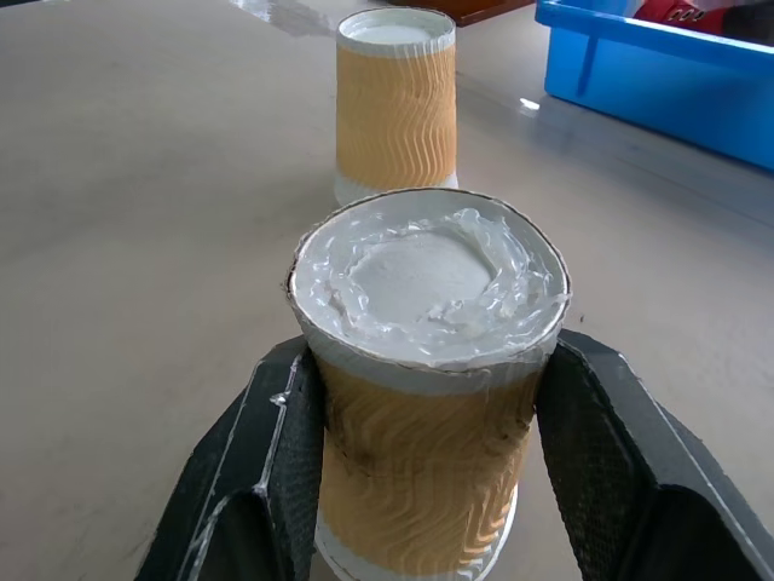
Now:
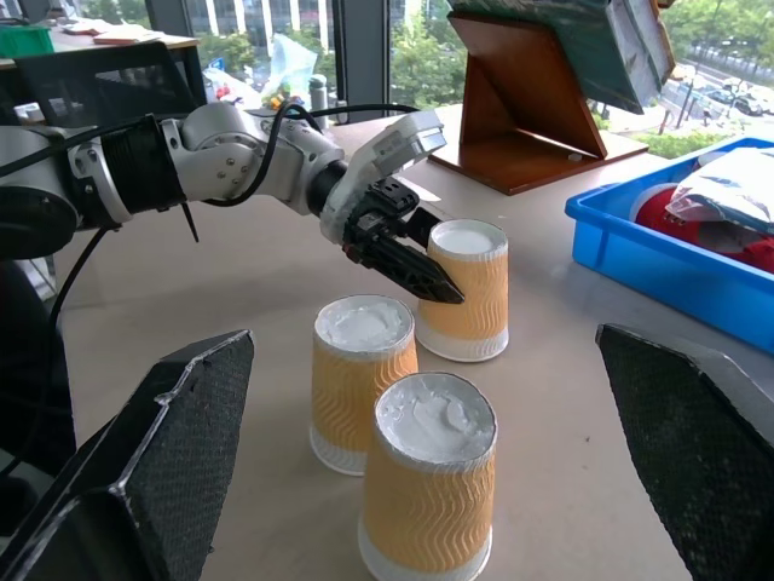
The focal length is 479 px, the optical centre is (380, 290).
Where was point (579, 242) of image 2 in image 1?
[555, 64]
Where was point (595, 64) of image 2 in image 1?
out of view
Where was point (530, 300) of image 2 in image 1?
[490, 144]
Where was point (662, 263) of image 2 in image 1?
[670, 74]
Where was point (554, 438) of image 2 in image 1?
hidden
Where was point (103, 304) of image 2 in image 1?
out of view
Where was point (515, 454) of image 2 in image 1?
hidden
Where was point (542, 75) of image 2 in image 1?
out of view
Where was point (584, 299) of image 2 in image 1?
[563, 138]
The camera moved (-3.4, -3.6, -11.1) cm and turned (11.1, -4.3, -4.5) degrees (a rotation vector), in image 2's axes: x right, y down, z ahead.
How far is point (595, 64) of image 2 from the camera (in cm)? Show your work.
In image 1: out of view, so can't triangulate
Depth by eye ~ 48.3 cm
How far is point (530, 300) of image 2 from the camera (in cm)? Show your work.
In image 1: (490, 144)
Lens distortion: small
Corrected for the turn = (490, 144) rotated by (-11.1, 4.3, 4.5) degrees = (531, 249)
Disparity in y = 249 - 300 = -51 px
Pixels from centre = 249 - 290 = -41 px
Depth = (focal length * move down - pixels from centre * move ahead) / disparity = (479 * (-3.6) - (-41) * (-11.1)) / (-51) = (-1724.4 - 455.1) / (-51) = -2179.5 / (-51) = 42.7 cm
